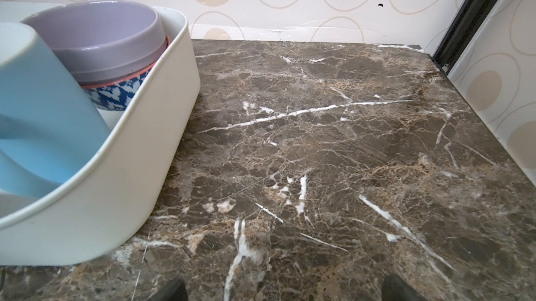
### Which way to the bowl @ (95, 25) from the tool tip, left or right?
Left

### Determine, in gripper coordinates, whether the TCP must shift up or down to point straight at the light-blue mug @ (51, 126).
Up

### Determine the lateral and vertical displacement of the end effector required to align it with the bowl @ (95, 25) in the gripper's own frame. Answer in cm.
20.4 centimetres left, 12.2 centimetres up

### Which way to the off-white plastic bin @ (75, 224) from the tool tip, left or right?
Left

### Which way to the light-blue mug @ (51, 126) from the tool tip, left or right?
Left

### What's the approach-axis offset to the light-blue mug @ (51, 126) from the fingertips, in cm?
Approx. 6.7 centimetres

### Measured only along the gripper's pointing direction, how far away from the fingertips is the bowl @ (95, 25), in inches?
Approx. 8.1 inches

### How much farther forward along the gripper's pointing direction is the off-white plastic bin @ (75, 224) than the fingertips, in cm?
Approx. 2.7 centimetres

